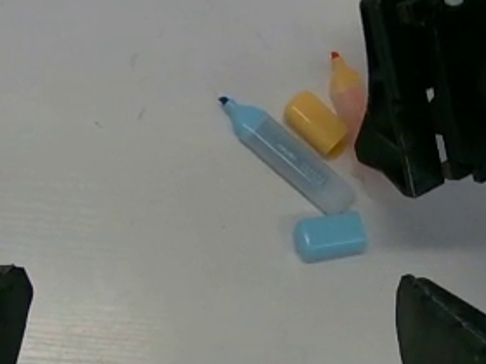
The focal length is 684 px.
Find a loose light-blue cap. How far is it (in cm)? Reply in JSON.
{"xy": [330, 236], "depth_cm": 40.3}
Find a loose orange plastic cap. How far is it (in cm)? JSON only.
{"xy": [316, 122], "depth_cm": 42.4}
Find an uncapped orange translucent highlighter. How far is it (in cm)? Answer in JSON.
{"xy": [348, 87], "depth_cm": 44.1}
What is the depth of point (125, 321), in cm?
38.5
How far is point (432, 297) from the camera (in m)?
0.125
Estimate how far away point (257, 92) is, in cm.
44.2
